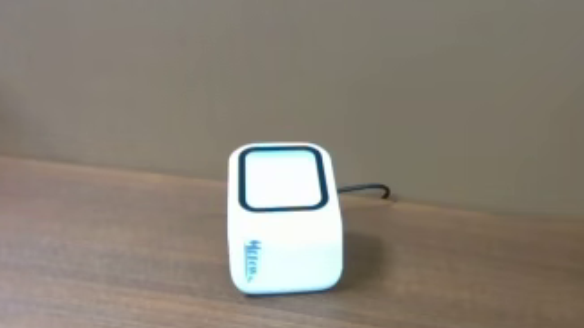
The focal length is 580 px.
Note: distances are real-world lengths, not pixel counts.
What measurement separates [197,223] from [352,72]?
8.52 inches

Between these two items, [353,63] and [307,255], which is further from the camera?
[353,63]

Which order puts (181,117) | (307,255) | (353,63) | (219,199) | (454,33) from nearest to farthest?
(307,255)
(454,33)
(353,63)
(219,199)
(181,117)

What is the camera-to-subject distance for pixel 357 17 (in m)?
0.580

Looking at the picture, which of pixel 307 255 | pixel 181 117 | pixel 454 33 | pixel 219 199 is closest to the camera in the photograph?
pixel 307 255

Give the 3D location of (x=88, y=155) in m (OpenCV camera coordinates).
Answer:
(-0.243, -0.009, 0.752)

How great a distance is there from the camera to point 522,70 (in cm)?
54.2

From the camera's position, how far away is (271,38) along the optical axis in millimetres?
620

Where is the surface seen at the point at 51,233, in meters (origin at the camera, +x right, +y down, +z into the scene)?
(-0.224, 0.068, 0.580)

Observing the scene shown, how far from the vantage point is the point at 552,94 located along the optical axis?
0.540 meters

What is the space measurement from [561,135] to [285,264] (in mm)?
306

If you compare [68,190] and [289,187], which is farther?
[68,190]

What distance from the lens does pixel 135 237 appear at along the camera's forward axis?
566 mm

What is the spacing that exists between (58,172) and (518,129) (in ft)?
1.737

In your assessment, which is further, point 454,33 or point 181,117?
point 181,117

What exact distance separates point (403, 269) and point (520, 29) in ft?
0.817

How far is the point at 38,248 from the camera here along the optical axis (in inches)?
21.78

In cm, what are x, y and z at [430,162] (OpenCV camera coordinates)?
(14.8, -0.2, 60.5)

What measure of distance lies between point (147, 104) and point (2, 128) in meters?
0.212

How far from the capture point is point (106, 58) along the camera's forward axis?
69.5 centimetres

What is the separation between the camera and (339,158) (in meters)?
0.641

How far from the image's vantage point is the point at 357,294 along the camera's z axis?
0.459 metres

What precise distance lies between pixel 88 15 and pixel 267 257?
15.06 inches
